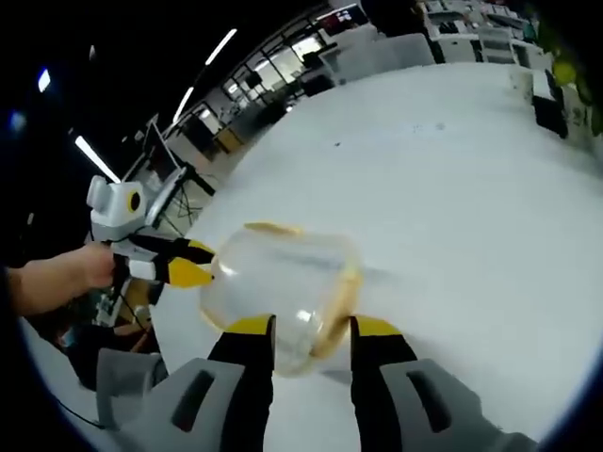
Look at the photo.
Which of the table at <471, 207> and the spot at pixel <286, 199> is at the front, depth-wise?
The table at <471, 207>.

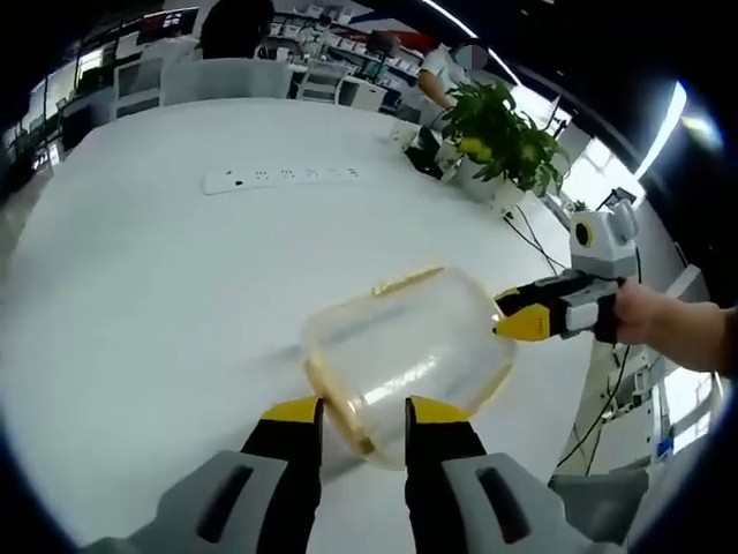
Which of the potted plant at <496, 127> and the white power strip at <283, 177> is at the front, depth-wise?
The white power strip.

